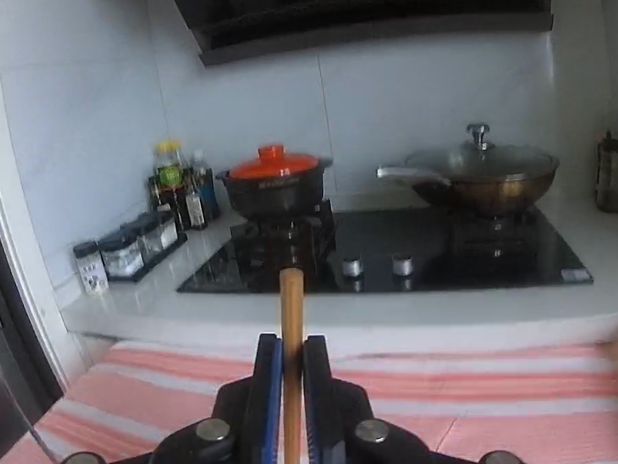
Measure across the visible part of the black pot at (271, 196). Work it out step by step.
True size ≈ 19.6 cm
Opposite edges: (229, 198), (322, 186)
Apparent size = sqrt((322 - 229)^2 + (198 - 186)^2) = 94 px
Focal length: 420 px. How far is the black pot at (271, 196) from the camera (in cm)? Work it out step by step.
Distance from the camera = focal length * true size / apparent size = 420 * 19.6 / 94 = 87.6 cm
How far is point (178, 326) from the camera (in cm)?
68.3
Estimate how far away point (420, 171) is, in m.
0.58
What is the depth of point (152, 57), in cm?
112.7
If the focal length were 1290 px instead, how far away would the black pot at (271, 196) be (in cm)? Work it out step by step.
Distance from the camera = focal length * true size / apparent size = 1290 * 19.6 / 94 = 269.0 cm
